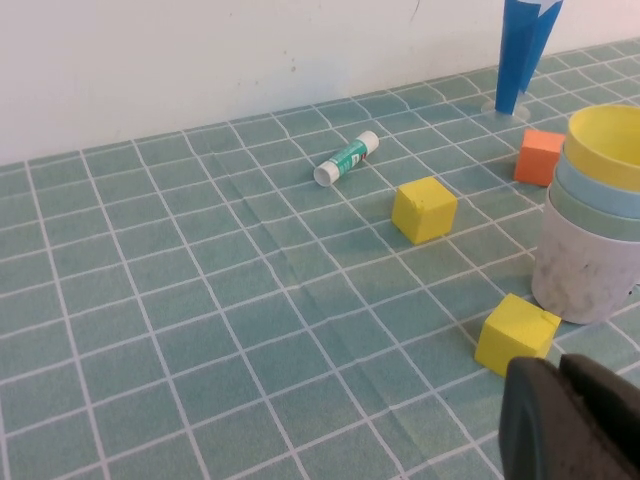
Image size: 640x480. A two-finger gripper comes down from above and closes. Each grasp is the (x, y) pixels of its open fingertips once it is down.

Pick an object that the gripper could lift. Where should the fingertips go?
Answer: [[379, 202], [442, 250]]

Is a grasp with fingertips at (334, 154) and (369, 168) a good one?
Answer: Yes

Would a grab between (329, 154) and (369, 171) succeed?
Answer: Yes

